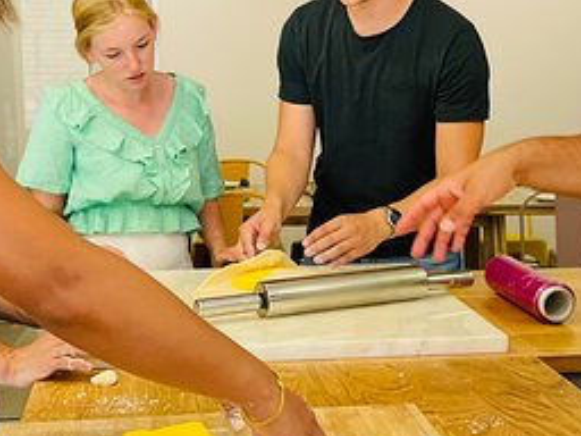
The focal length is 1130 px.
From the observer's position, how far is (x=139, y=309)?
3.23ft

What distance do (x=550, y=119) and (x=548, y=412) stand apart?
21.8 ft

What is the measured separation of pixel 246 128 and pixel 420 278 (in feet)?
18.9

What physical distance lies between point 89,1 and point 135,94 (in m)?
0.25

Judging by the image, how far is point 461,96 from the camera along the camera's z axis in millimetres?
2620

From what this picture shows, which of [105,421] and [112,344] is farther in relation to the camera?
[105,421]

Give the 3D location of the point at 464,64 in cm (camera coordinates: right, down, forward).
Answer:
(40, -35, 262)

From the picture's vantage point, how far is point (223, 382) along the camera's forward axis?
1.06 m

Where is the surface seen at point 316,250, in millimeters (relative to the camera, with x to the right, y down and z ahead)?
(51, 64, 2207)

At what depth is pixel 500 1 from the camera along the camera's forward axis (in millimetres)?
7829

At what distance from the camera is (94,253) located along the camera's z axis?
0.97m

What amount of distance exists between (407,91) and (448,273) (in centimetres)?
60

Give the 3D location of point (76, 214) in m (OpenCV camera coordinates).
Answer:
(-0.51, -0.01, 2.72)

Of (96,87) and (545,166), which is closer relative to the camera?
(545,166)

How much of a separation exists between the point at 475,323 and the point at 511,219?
6.04 meters

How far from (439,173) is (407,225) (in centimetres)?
98

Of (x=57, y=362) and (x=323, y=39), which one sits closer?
(x=57, y=362)

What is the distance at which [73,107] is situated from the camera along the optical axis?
8.93 ft

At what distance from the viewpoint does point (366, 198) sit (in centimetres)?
277

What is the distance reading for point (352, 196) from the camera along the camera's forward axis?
2.78 metres

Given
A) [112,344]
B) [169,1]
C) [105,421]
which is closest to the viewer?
[112,344]

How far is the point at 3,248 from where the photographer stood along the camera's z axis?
906mm

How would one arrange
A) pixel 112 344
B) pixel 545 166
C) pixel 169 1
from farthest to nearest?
pixel 169 1
pixel 545 166
pixel 112 344
